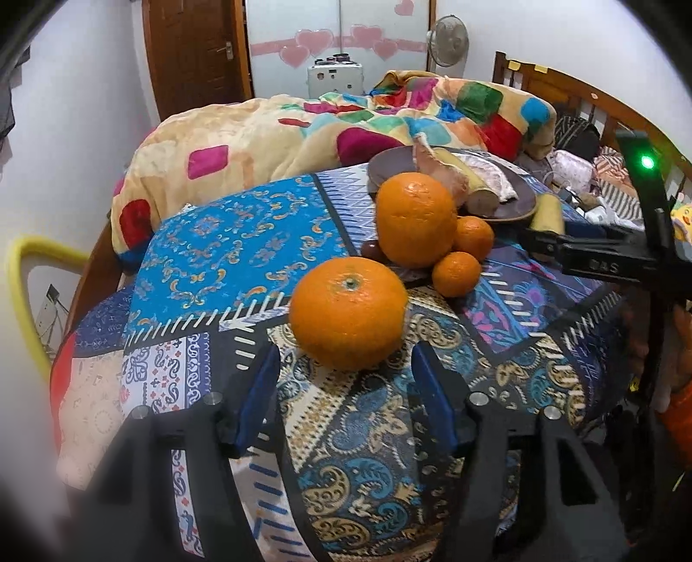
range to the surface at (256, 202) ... 26.5 centimeters
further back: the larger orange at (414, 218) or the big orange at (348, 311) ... the larger orange
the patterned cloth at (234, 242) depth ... 22.6 centimeters
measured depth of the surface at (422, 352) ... 10.5 centimeters
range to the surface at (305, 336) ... 12.2 centimeters
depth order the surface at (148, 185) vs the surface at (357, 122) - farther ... the surface at (357, 122)
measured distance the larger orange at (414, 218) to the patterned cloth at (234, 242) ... 16.1 centimeters
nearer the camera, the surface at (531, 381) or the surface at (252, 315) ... the surface at (531, 381)
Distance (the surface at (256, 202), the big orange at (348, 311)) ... 20.2 centimeters
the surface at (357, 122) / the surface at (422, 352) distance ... 64.4 centimeters
